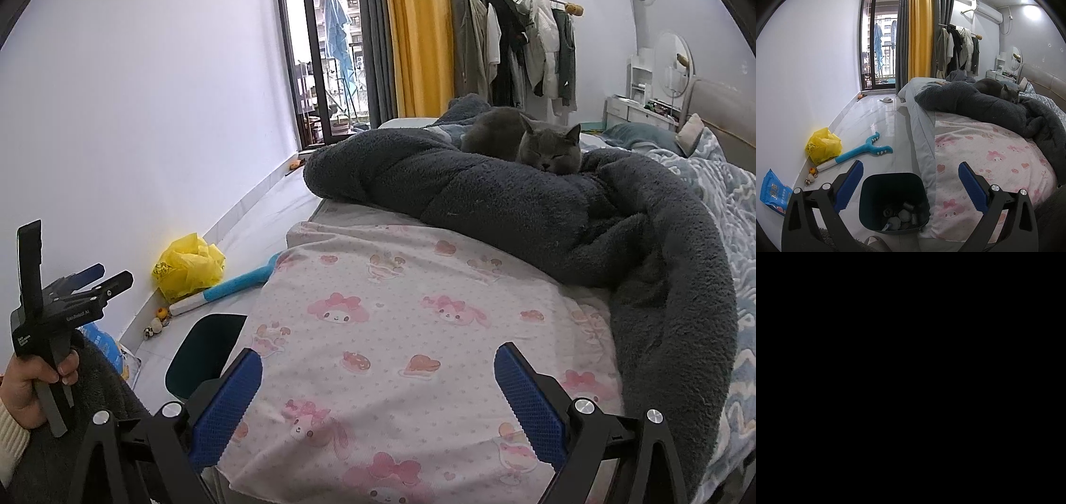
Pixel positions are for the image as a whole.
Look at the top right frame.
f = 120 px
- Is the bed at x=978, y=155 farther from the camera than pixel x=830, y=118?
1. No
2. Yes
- 1
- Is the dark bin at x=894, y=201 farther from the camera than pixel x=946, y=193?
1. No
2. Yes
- 2
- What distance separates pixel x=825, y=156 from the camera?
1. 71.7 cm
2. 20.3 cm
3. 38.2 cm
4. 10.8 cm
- 1
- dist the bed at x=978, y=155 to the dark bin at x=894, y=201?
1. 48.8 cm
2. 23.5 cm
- 1
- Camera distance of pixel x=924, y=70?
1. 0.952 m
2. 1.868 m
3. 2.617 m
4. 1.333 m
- 2
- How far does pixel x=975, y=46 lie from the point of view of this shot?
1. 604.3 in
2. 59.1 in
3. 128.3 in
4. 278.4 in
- 2
